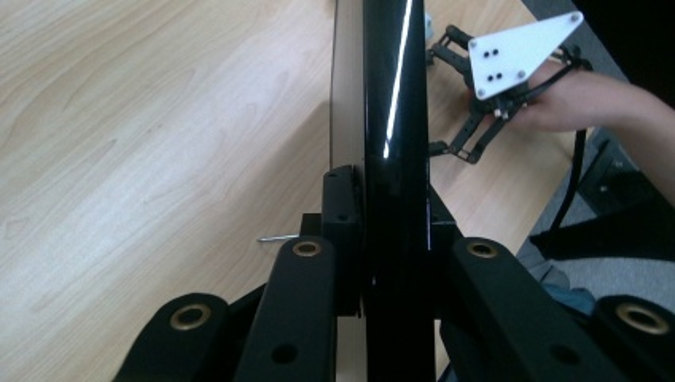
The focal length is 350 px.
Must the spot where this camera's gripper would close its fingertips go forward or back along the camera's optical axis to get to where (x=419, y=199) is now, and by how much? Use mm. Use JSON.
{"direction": "back", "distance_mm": 35}

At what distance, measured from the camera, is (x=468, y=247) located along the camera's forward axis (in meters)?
0.08

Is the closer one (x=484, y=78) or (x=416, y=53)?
(x=416, y=53)

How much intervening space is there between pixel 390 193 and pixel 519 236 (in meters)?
0.43

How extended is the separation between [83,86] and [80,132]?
4.2cm

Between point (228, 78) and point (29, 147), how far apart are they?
177 millimetres

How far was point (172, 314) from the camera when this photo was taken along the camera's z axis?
0.06 metres

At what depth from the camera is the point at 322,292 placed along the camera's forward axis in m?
0.06

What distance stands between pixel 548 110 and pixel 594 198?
4.359 feet

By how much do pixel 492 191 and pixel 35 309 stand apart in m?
0.47

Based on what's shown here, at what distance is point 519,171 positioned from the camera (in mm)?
447

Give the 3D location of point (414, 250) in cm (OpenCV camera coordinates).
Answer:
(1.7, 1.3, 7.6)

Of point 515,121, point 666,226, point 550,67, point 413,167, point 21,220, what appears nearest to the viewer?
point 413,167

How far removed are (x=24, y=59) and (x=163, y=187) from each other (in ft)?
0.51

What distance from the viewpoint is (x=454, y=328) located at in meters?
0.07

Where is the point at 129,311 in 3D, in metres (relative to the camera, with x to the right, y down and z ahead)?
(-0.180, 0.105, 0.298)

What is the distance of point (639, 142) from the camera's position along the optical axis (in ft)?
1.12

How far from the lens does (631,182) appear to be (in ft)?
4.33

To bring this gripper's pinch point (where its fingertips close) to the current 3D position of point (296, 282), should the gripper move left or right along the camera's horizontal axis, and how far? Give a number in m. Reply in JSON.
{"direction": "left", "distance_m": 0.018}

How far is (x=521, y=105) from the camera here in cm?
32.4

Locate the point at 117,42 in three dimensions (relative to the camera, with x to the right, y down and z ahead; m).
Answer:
(-0.203, -0.137, 0.316)

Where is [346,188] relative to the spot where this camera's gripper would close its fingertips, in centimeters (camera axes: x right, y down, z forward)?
(-0.8, -0.7, -1.3)

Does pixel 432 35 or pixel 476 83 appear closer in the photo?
pixel 476 83

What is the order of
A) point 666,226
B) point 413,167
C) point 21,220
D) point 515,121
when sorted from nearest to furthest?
point 413,167, point 21,220, point 515,121, point 666,226

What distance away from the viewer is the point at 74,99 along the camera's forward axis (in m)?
0.30

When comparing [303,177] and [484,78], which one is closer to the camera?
[484,78]

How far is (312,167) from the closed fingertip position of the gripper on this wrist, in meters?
0.25
